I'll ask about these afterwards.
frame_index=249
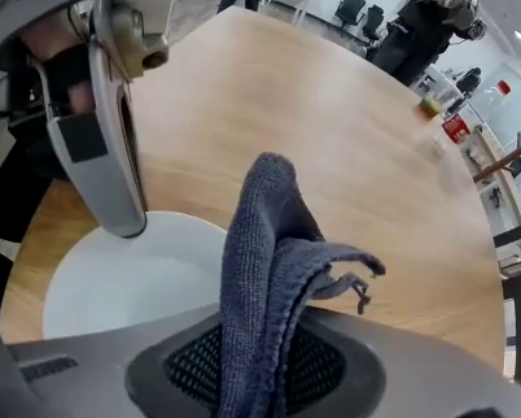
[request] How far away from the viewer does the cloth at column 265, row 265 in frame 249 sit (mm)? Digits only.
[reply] 83
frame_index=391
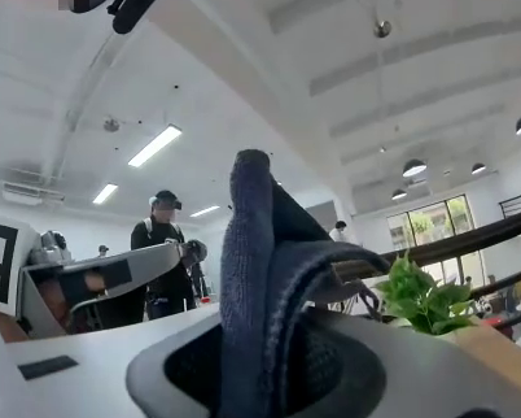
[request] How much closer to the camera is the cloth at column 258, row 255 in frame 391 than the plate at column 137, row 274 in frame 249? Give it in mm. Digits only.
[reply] 29
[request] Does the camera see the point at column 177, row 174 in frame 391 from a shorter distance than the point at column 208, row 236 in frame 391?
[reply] yes
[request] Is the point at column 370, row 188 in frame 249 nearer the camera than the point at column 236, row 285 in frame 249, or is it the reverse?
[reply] point at column 236, row 285 in frame 249
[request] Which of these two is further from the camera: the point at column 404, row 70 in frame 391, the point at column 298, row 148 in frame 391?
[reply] point at column 404, row 70 in frame 391
